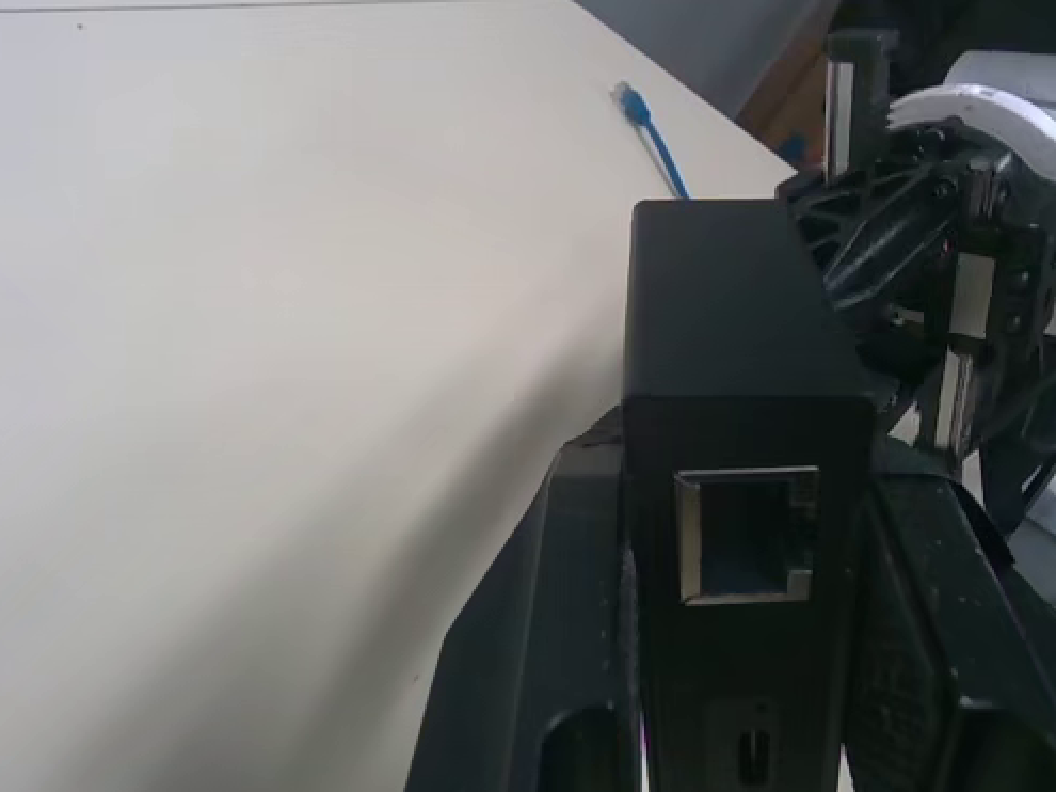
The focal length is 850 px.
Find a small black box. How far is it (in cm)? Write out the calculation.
Position in the image: (737, 498)
Opposite edges: (630, 524), (856, 524)
Apparent size = 856 - 630 = 226 px
Physical size ≈ 2.0 cm
Distance = focal length · physical size / apparent size = 850 · 2.0 / 226 = 7.5 cm
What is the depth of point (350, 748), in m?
0.160
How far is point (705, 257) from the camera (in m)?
0.094
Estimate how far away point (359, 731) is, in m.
0.163
